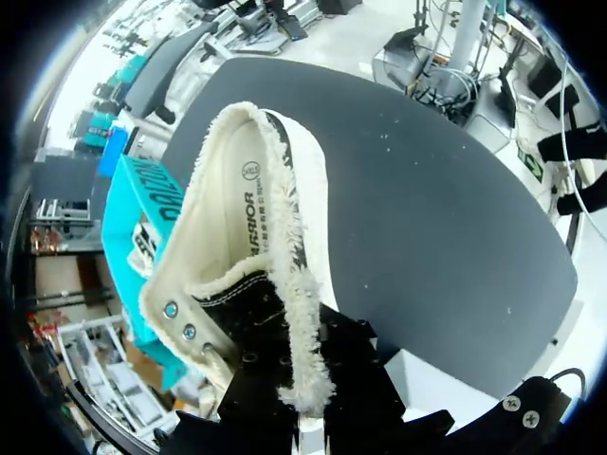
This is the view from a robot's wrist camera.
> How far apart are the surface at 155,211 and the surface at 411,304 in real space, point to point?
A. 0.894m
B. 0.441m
B. 0.441m
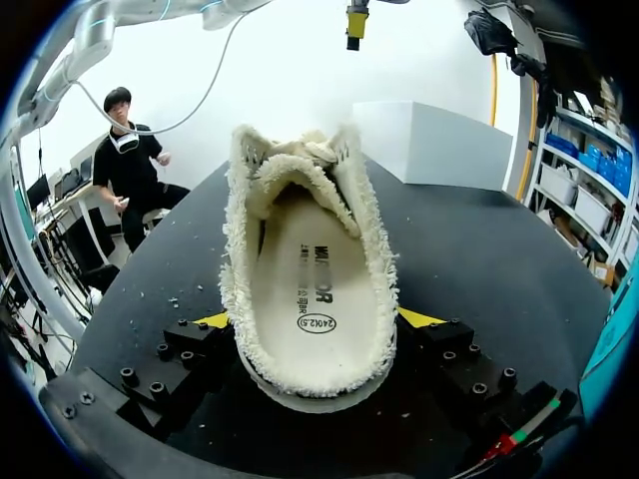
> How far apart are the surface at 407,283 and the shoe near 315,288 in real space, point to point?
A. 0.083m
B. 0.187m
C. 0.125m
A. 0.083m
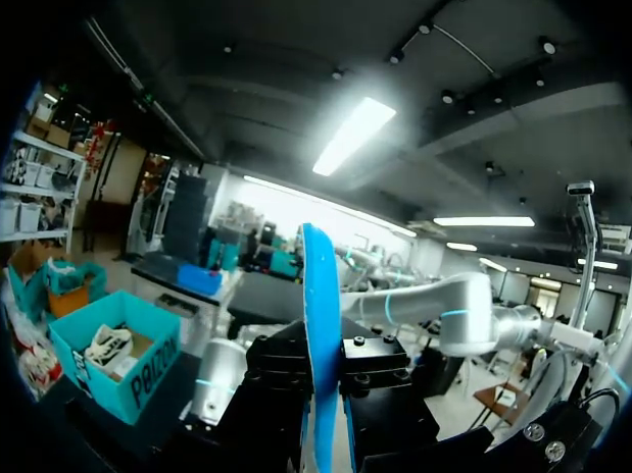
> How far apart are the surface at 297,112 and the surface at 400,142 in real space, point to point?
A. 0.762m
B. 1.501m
B. 1.501m
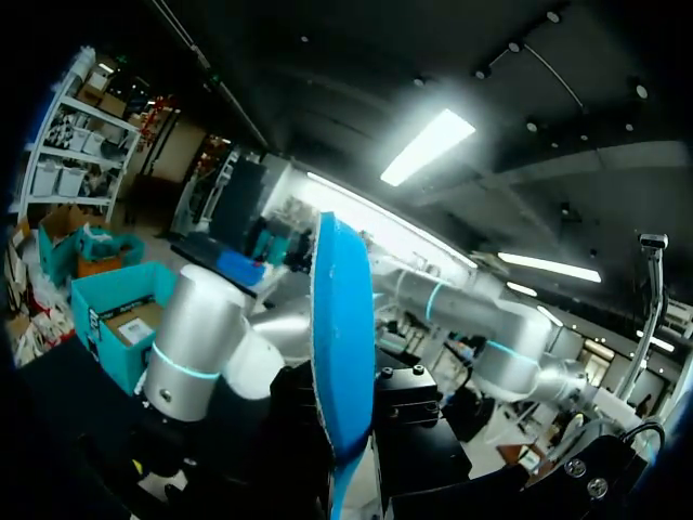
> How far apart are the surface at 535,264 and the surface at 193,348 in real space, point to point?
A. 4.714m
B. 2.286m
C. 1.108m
A. 4.714m
